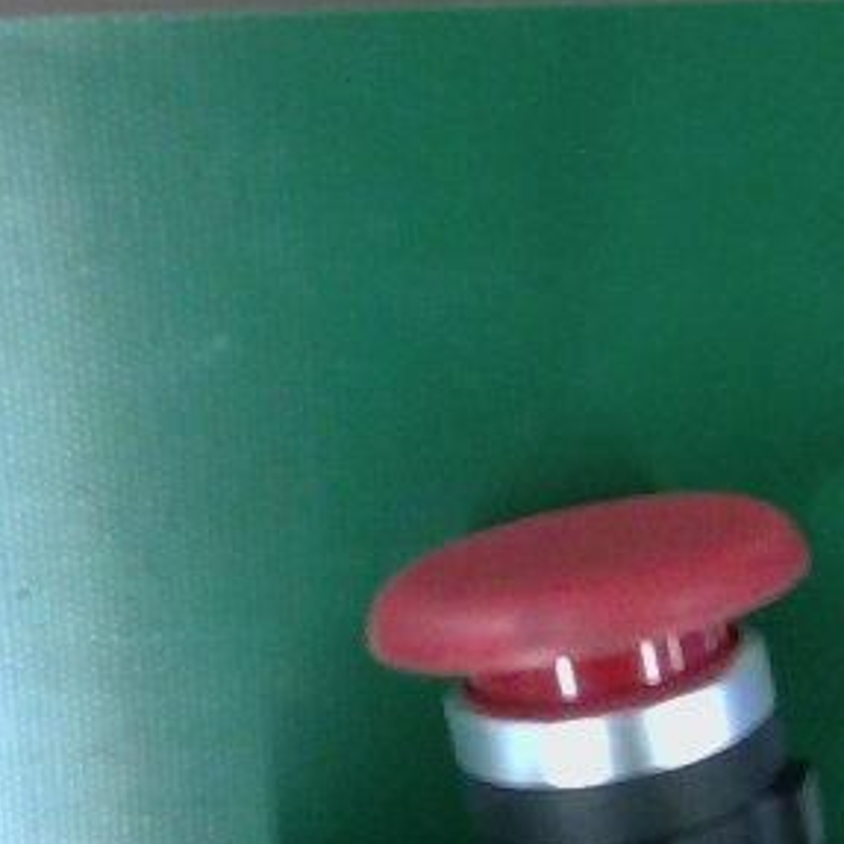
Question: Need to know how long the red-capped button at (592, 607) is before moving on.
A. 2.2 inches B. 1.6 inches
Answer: B

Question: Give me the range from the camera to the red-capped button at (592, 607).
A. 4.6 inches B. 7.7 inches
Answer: A

